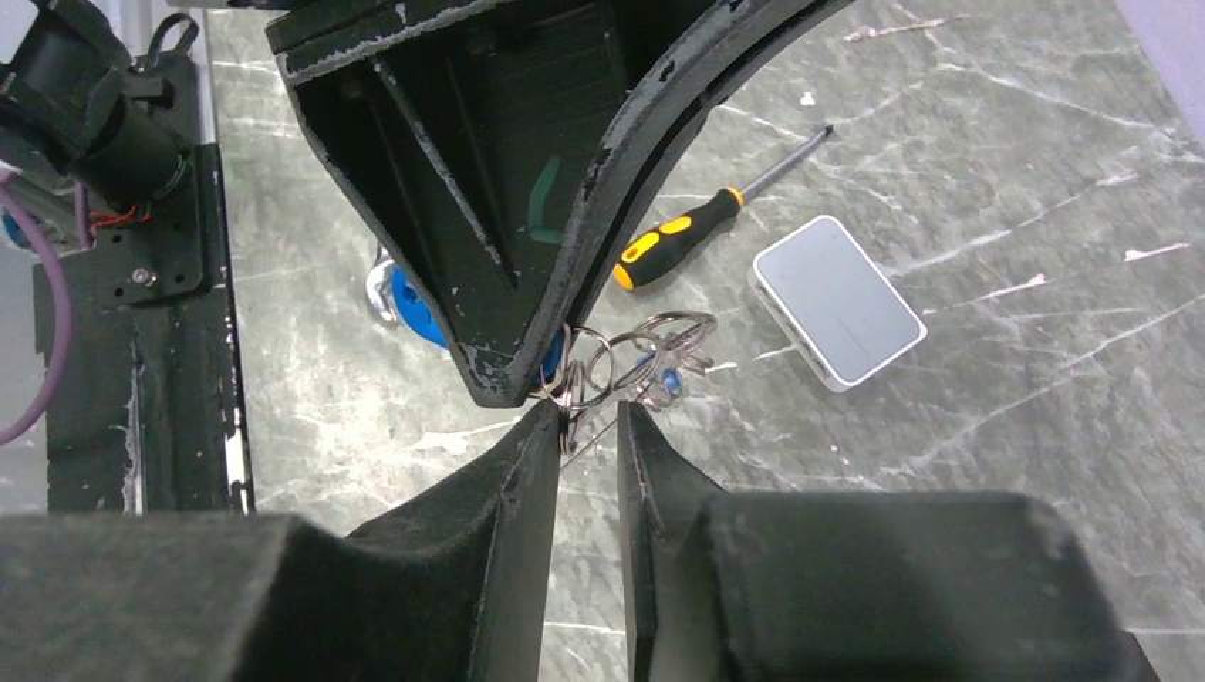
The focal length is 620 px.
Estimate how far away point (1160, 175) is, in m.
0.447
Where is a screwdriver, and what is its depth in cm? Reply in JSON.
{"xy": [654, 255], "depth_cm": 39.8}
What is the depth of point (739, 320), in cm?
41.6
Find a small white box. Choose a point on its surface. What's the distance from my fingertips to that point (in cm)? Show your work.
Where the fingertips would meet: pixel (589, 416), depth ≈ 14.9 cm
Small white box: pixel (839, 309), depth ≈ 39.4 cm
Forward = object depth - fingertip depth = 39.4 - 14.9 = 24.5 cm
Right of the fingertips ≈ 15.0 cm
Down from the fingertips ≈ -3.7 cm
Distance = √(forward² + right² + down²) = √(24.5² + 15.0² + (-3.7)²) = 29.0 cm
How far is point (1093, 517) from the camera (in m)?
0.381
